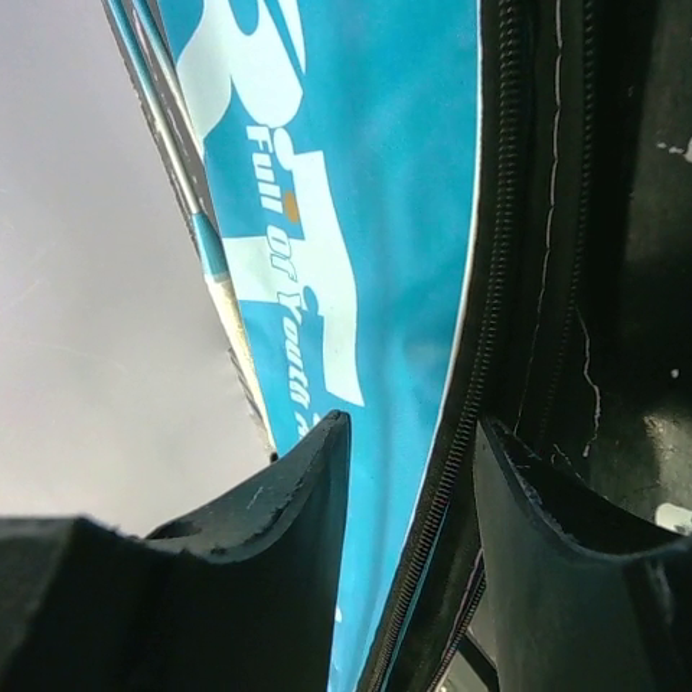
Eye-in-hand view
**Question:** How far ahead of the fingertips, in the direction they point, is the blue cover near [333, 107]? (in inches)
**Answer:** roughly 2.6 inches

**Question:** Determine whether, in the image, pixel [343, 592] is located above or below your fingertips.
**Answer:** below

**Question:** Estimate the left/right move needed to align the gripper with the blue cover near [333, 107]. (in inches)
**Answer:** 0.8 inches to the left

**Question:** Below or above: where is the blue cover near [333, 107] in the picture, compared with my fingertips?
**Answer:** above

